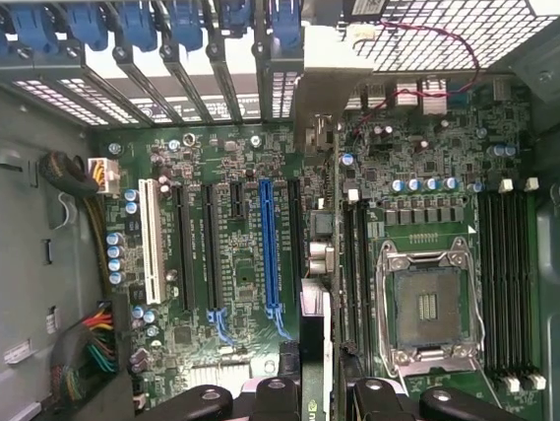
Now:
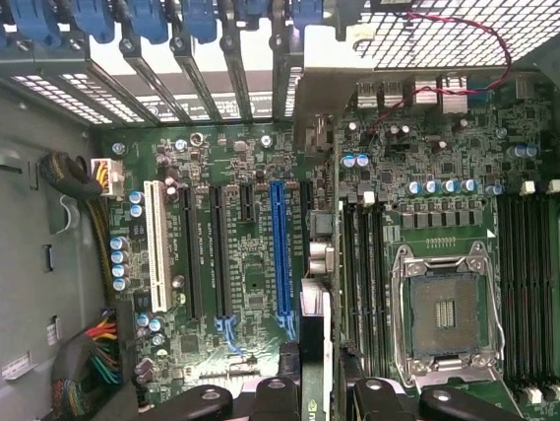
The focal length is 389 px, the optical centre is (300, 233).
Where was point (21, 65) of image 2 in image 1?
[21, 71]
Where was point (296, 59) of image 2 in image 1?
[277, 65]
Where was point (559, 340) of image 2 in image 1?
[538, 332]
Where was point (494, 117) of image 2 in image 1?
[474, 118]
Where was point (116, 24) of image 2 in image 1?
[109, 33]
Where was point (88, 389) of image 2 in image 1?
[85, 376]
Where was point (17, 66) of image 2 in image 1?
[18, 72]
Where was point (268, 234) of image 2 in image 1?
[257, 230]
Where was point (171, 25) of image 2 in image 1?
[161, 33]
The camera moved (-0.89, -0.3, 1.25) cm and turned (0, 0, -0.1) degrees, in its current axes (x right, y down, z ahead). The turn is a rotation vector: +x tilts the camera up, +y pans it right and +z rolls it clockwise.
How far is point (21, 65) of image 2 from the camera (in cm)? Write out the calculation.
In image 1: (21, 71)
Lens distortion: small
With the camera's turn undone = (21, 71) rotated by (0, 0, 0.1) degrees = (21, 71)
Disparity in y = 71 - 65 = 6 px, too small to triangulate
Depth: about 15.7 cm
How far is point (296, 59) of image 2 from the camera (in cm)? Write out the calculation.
In image 1: (277, 65)
Lens distortion: small
With the camera's turn undone = (277, 65) rotated by (0, 0, 0.1) degrees = (277, 65)
Disparity in x = 277 - 296 = -19 px
Pixels from centre = 277 - 300 = -23 px
Depth = (focal length * move right - pixels from centre * move ahead) / disparity = (389 * (-0.89) - (-23) * 1.25) / (-19) = (-346.21 - (-28.75)) / (-19) = -317.46 / (-19) = 16.7 cm
